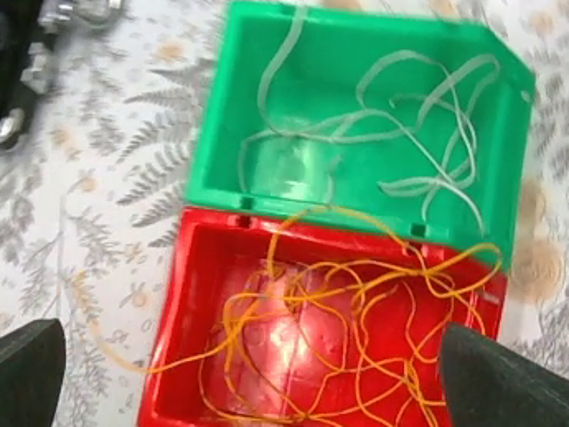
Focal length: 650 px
### how much further forward from the fingertips to the red plastic bin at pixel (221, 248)
(in centimeters) Roughly is fine. Answer in a sentence.
Moving straight along its axis, the tool tip reaches the level of the red plastic bin after 16 centimetres.

### Would lining up on the red plastic bin mean heading right? True or false?
false

